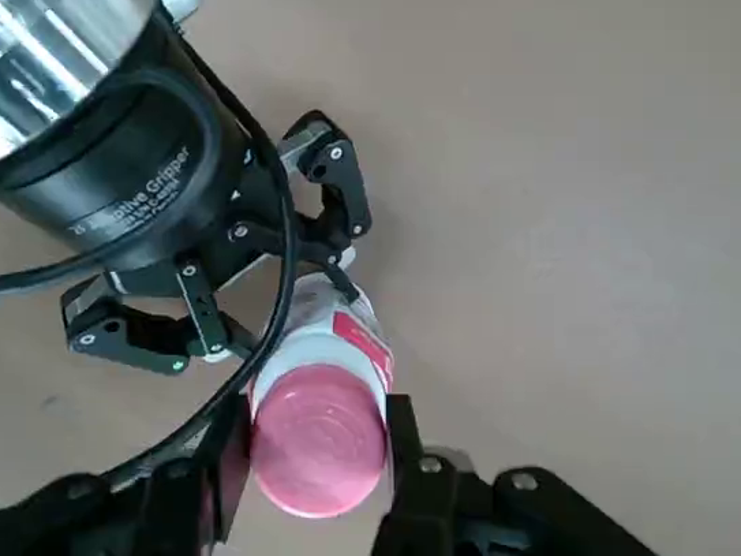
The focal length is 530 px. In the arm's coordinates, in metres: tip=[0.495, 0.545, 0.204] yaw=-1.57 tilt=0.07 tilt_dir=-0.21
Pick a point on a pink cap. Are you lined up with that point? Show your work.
Pink cap: at (317, 436)
Spot straight below the gripper: (320, 415)
Gap right in the image ~ 0.000 m
Gap up in the image ~ -0.002 m
Image right, in the arm's axes = (cos(yaw), sin(yaw)) = (cos(-1.57), sin(-1.57)) = (0.001, -1.000)
Image up, in the arm's axes = (-sin(yaw), cos(yaw)) = (1.000, 0.001)
Move = gap right * image right + gap up * image up = 0.000 * (0.001, -1.000) + (-0.002) * (1.000, 0.001) = (-0.002, 0.000) m
Goal = tip + move = (0.495, 0.545) + (-0.002, 0.000) = (0.493, 0.545) m
Distance to move = sqrt((-0.002)**2 + 0.000**2) = 0.002 m
Lined up (within 0.02 m)? 0.002 < 0.02, so yes
